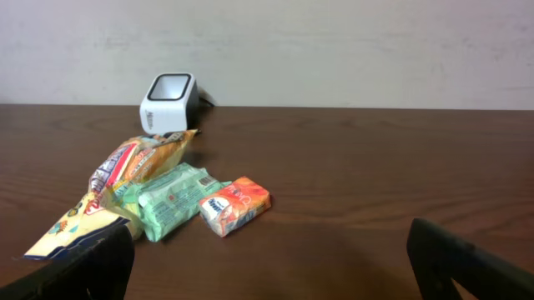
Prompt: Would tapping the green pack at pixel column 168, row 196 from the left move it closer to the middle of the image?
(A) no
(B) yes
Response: (B)

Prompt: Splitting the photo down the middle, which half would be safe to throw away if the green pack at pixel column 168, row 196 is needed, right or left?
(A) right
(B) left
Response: (A)

